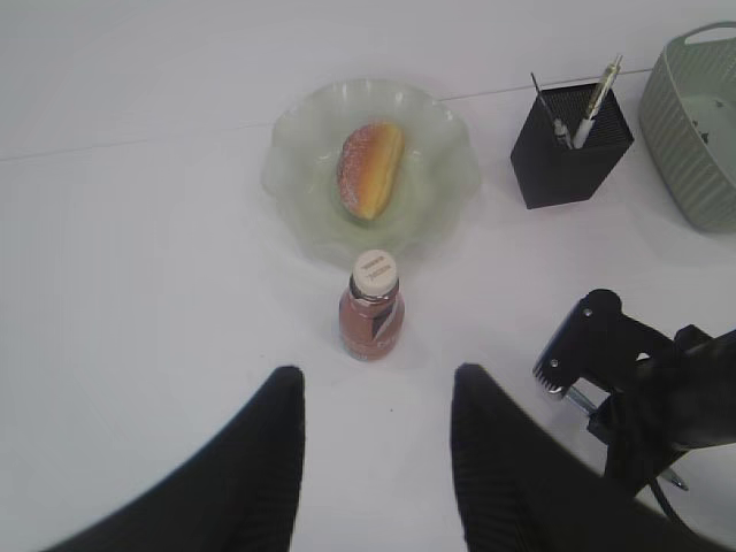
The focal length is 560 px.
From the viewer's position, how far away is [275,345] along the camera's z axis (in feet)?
1.79

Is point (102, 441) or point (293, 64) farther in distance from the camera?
point (293, 64)

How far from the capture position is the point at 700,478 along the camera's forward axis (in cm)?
50.3

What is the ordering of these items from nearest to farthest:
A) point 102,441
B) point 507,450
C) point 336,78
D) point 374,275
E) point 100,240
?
point 507,450 < point 374,275 < point 102,441 < point 100,240 < point 336,78

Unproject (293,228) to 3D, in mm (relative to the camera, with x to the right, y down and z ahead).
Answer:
(-74, -28, 556)

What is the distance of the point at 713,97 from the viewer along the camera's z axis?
67.9 cm

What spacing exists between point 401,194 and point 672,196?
0.30 m

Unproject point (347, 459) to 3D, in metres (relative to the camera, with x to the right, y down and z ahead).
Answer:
(-0.019, 0.180, 0.504)

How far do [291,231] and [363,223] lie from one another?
0.08 meters

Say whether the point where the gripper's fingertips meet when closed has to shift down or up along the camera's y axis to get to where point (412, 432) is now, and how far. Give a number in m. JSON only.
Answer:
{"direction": "down", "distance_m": 0.128}

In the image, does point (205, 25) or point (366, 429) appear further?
point (205, 25)

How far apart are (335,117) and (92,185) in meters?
0.27

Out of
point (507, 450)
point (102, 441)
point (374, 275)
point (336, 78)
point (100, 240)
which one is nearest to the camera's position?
point (507, 450)

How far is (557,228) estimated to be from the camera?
0.60m

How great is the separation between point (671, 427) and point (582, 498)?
32.1 centimetres

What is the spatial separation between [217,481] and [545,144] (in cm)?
52.2

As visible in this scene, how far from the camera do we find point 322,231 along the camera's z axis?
22.83 inches

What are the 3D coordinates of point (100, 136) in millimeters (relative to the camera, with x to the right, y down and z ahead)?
(-302, -136, 641)

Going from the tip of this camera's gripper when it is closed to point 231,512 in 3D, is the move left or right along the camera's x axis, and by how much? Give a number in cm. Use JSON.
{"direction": "left", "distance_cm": 1.9}

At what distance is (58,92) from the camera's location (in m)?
0.67

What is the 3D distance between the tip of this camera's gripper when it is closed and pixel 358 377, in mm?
422

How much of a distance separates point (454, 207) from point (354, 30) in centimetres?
29.8

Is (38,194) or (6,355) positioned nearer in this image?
(6,355)

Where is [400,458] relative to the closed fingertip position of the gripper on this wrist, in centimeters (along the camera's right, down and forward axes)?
(2.6, 14.7, 38.4)

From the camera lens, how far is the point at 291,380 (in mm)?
112

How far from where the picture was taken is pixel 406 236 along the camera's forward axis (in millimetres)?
583

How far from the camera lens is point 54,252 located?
1.904 ft
